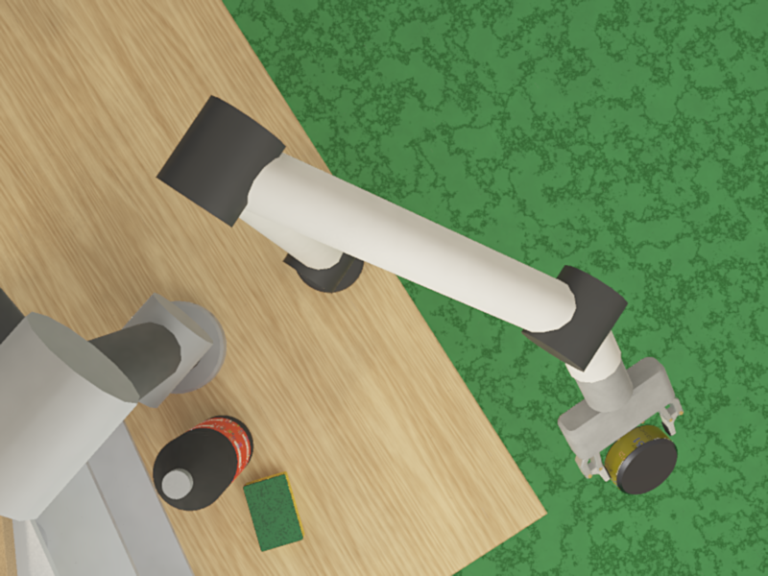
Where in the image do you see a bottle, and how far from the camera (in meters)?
(203, 463), 1.044 meters

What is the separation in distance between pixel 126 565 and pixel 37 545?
22.1 centimetres

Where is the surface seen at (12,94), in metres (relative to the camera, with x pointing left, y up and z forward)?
(0.532, 0.277, 1.323)

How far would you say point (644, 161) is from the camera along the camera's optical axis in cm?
227.0

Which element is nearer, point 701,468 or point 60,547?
point 60,547

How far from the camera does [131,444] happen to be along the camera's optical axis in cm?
129.7

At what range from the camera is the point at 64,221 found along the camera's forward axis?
1.318 metres

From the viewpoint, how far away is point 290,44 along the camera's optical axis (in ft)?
7.446

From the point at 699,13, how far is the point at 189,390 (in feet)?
5.470

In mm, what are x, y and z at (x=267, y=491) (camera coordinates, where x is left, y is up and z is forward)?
(161, -280, 1278)

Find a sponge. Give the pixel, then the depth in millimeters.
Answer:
[274, 511], 1277 millimeters

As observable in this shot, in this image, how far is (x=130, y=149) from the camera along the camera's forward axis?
52.07 inches

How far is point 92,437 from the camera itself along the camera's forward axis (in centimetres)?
62.6

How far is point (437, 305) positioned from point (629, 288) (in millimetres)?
471

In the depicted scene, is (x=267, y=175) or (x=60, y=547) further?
(x=60, y=547)

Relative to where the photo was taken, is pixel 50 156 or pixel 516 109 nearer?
pixel 50 156

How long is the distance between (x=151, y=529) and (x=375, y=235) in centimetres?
69.2

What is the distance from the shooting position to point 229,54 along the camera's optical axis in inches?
52.33

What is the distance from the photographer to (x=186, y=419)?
131.0 cm
